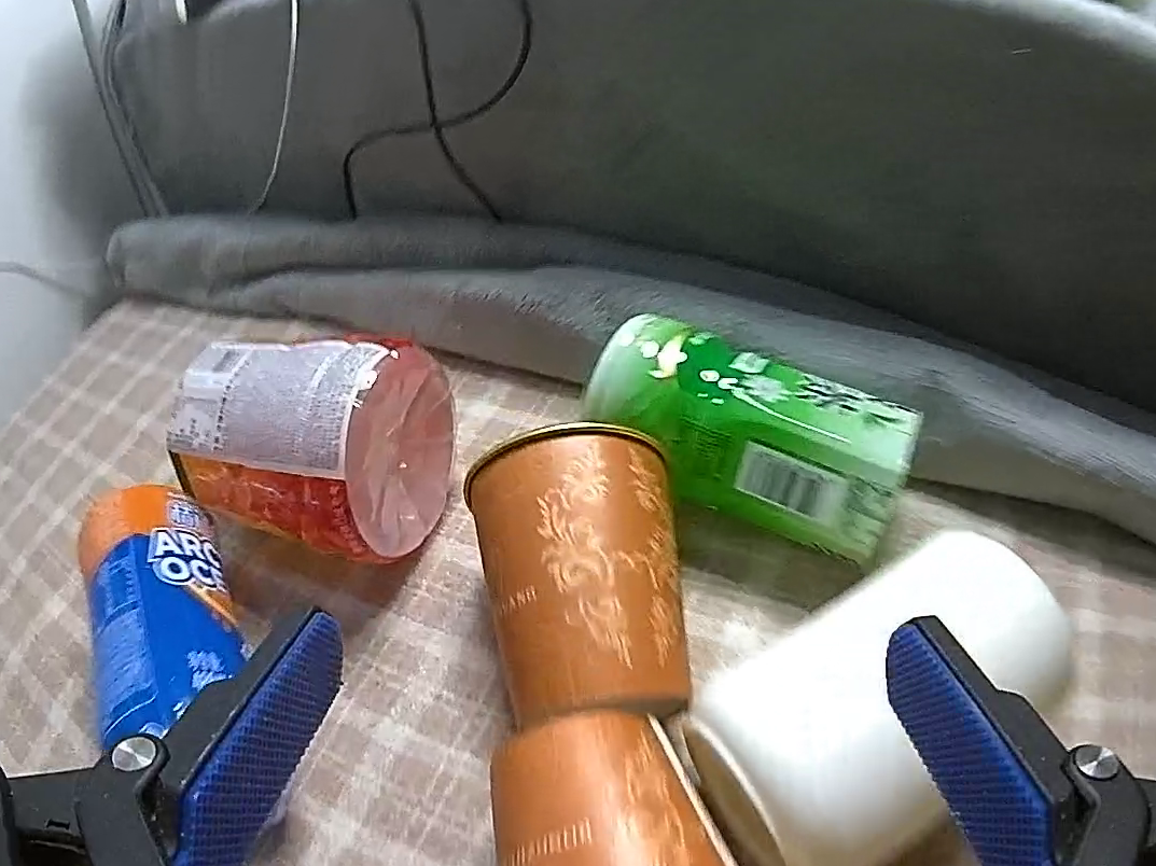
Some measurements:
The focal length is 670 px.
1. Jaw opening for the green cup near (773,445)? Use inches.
2.3 inches
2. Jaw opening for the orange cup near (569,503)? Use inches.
2.3 inches
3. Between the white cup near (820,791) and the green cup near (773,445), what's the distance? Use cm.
12.1 centimeters
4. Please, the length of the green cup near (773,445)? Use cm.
11.4 centimeters
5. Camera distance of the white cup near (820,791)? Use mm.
128 millimeters
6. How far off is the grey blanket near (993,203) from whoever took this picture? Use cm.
23.0 centimeters
